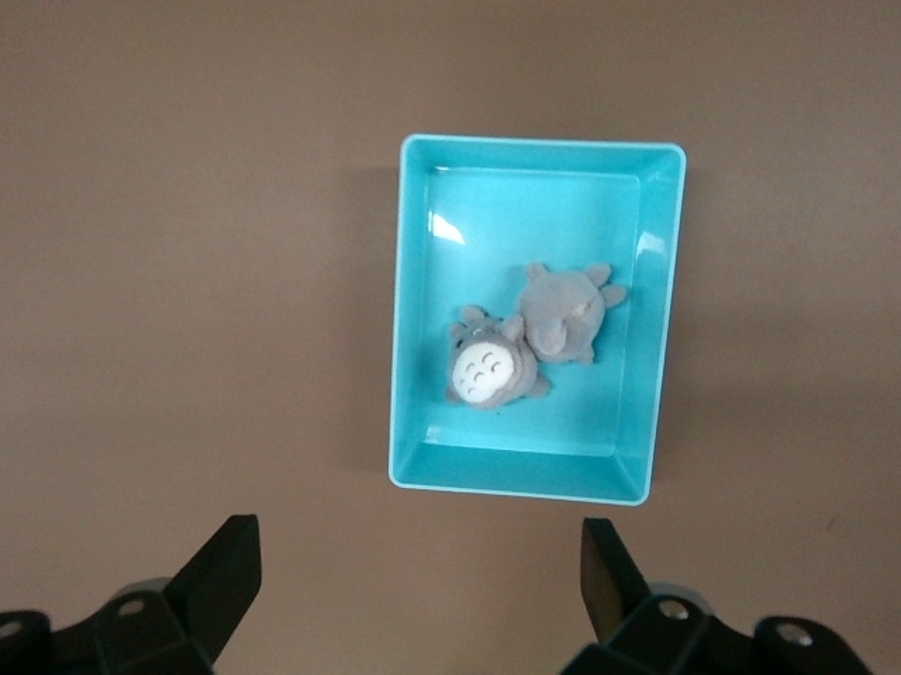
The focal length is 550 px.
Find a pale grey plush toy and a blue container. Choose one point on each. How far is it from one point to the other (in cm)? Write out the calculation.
Pale grey plush toy: pixel (565, 305), depth ≈ 51.7 cm
Blue container: pixel (493, 207), depth ≈ 57.3 cm
Offset in the image plane ≈ 12.5 cm
Depth offset = 57.3 − 51.7 = 5.6 cm
Straight-line distance = √(offset in the image plane² + depth offset²) = √(12.5² + 5.6²) = 13.7 cm
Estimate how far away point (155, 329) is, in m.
0.617
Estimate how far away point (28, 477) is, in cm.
65.5
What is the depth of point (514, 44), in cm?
54.6
